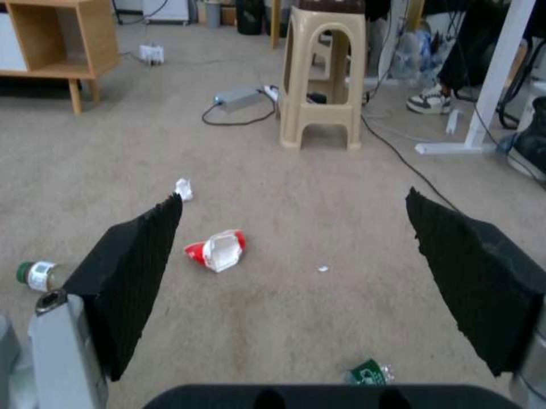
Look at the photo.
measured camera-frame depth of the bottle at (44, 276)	63 cm
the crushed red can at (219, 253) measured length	13 cm
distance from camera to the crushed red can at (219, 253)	72 cm
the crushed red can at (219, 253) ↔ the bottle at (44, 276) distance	39 cm
